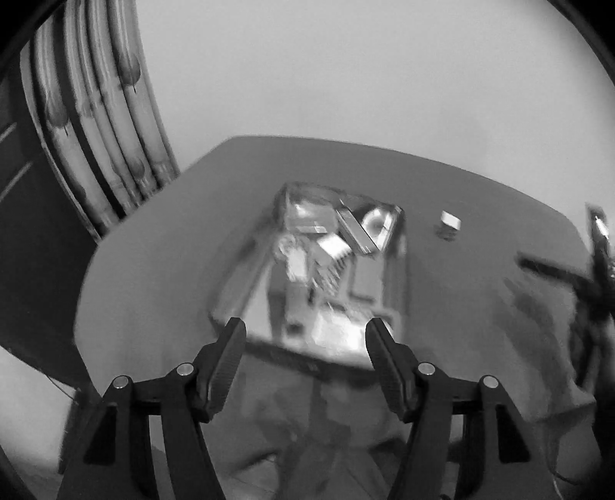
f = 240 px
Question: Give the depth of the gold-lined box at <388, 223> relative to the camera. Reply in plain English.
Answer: Close to 0.333 m.

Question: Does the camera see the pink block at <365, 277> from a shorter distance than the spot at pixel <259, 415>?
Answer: Nope.

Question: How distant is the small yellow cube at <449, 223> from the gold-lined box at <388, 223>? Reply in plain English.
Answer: About 0.102 m apart.

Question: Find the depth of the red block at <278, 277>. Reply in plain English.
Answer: Depth: 0.253 m.

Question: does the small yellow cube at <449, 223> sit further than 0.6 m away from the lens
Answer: Nope.

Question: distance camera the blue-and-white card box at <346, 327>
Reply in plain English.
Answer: Maybe 0.202 m.

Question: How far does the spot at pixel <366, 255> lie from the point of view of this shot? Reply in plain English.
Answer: Looks like 0.301 m.

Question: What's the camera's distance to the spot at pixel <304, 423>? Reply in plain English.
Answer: 0.181 m, roughly.

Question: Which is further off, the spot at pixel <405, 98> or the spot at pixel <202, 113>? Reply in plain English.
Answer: It's the spot at pixel <202, 113>.

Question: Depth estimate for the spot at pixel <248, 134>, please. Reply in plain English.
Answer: The depth is 0.638 m.

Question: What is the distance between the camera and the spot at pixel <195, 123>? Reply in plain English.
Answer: Looks like 0.644 m.

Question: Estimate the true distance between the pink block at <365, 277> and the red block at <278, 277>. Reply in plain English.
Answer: They're about 0.101 m apart.

